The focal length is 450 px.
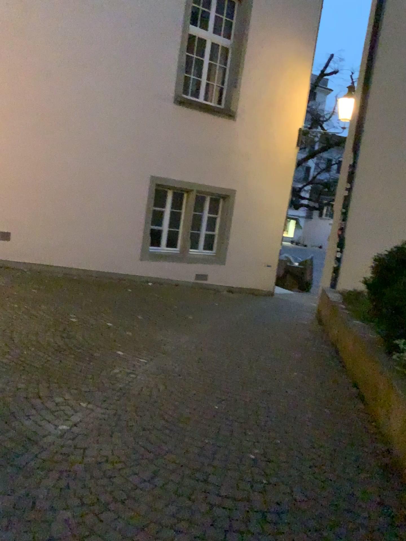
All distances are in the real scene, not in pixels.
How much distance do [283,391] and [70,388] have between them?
184cm

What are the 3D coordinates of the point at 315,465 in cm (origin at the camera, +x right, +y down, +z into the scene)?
(70, 125, 279)

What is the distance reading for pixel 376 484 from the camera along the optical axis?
264cm

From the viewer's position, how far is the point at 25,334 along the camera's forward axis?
4422mm

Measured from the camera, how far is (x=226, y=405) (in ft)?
11.6

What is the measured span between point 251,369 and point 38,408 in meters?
2.19

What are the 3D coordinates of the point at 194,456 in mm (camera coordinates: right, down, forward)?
(-47, 1165, 2725)

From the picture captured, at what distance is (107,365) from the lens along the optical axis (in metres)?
4.12

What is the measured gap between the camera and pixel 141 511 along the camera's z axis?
218 cm

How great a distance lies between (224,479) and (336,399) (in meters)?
1.83

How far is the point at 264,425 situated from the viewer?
327cm

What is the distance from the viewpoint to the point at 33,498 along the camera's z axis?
7.14 ft

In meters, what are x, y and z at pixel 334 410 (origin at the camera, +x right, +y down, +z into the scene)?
(1.10, 1.21, 3.74)

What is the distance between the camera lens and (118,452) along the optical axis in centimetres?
268

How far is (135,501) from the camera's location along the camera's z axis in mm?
2250
